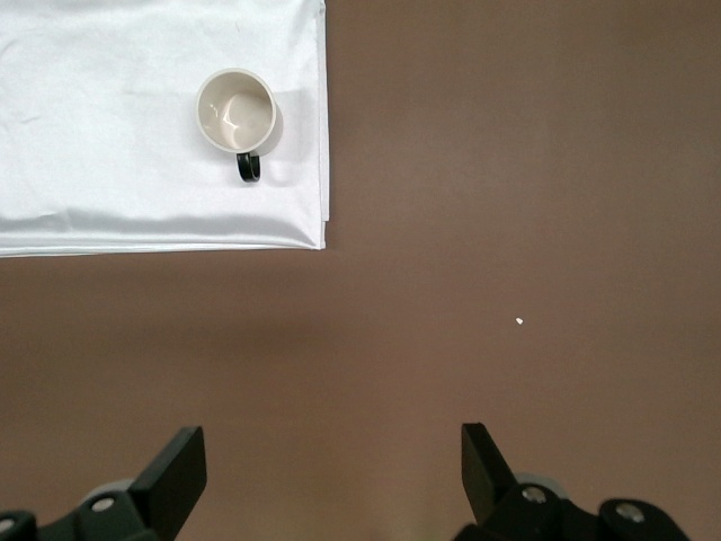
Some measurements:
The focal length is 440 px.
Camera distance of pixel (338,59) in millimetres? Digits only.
582
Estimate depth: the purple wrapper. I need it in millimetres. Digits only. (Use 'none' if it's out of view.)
none
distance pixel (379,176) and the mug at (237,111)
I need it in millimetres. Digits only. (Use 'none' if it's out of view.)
210
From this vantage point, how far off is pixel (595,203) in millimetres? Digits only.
614
